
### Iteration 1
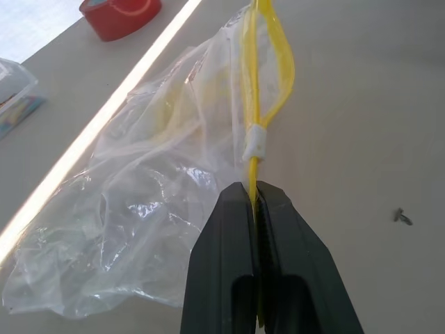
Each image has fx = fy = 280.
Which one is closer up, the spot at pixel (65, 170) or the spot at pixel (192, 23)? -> spot at pixel (65, 170)
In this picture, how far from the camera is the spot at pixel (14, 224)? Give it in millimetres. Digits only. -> 224
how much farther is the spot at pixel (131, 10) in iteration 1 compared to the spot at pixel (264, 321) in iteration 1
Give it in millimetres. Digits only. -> 314
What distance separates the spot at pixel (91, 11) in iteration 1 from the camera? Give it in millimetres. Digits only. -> 379

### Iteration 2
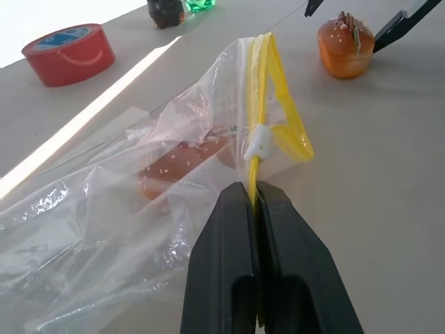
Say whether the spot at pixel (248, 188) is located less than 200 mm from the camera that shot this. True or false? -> true
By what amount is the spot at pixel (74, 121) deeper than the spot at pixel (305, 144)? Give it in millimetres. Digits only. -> 127
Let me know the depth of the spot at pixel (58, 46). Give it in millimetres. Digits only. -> 381
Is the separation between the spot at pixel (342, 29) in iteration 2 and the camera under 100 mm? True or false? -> false
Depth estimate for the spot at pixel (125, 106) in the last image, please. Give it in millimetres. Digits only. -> 305
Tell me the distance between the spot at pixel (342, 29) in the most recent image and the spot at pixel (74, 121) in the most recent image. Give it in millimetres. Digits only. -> 285
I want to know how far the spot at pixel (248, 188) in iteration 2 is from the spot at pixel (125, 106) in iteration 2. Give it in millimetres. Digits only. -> 258
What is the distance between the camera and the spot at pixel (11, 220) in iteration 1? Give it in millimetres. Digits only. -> 229
